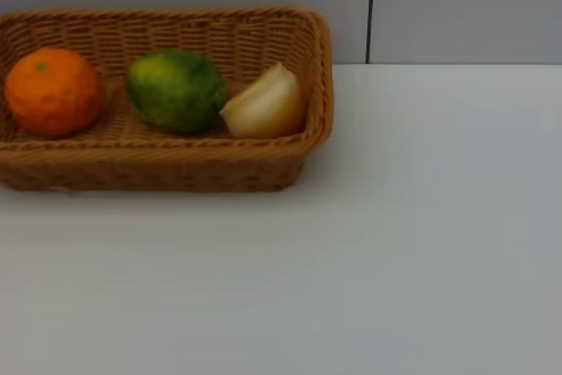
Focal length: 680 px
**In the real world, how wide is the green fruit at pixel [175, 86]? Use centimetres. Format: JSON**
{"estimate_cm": 7.7}

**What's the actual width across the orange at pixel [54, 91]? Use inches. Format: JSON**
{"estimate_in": 2.8}

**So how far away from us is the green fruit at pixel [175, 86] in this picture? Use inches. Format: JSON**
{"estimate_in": 21.0}

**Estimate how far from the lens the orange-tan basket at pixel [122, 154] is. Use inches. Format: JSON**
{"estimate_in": 19.0}

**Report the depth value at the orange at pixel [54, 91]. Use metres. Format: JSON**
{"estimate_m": 0.534}

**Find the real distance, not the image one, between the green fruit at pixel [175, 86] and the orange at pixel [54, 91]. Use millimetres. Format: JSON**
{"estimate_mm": 93}

